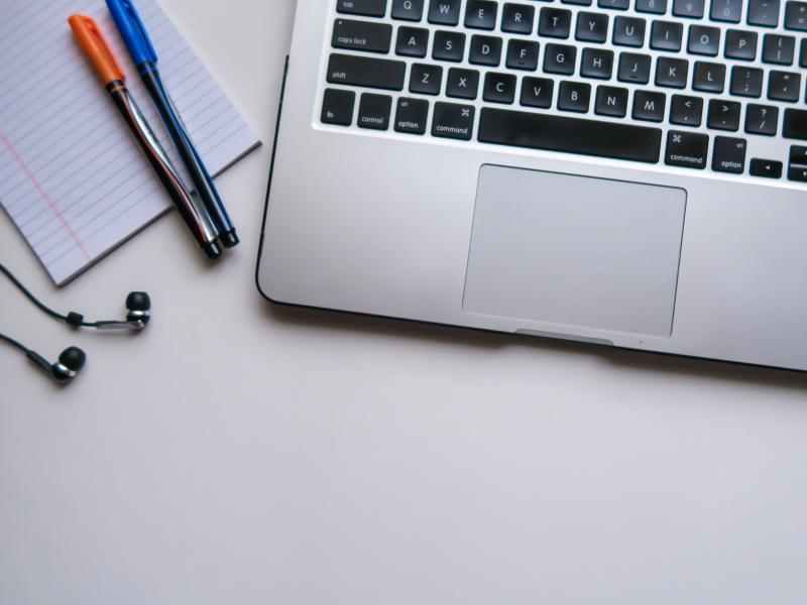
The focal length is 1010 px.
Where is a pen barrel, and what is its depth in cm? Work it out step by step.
Location: (189, 156)
Opposite edges: (144, 66), (233, 245)
Apparent size = sqrt((233 - 144)**2 + (245 - 66)**2) = 200 px
Physical size ~ 10.6 cm
Depth = focal length * physical size / apparent size = 1010 * 10.6 / 200 = 53.5 cm
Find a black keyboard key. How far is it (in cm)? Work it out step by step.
Location: (569, 134)
Opposite edges: (480, 124), (660, 146)
Apparent size = sqrt((660 - 480)**2 + (146 - 124)**2) = 181 px
Physical size ~ 9.2 cm
Depth = focal length * physical size / apparent size = 1010 * 9.2 / 181 = 51.3 cm
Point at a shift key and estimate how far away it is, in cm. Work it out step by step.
Location: (366, 72)
Opposite edges: (328, 68), (405, 76)
Apparent size = sqrt((405 - 328)**2 + (76 - 68)**2) = 77 px
Physical size ~ 3.9 cm
Depth = focal length * physical size / apparent size = 1010 * 3.9 / 77 = 51.2 cm
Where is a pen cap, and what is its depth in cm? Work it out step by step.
Location: (96, 47)
Opposite edges: (76, 15), (115, 80)
Apparent size = sqrt((115 - 76)**2 + (80 - 15)**2) = 76 px
Physical size ~ 4.0 cm
Depth = focal length * physical size / apparent size = 1010 * 4.0 / 76 = 53.2 cm
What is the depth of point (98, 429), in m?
0.543
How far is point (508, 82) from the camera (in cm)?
51.3
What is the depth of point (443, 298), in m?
0.516
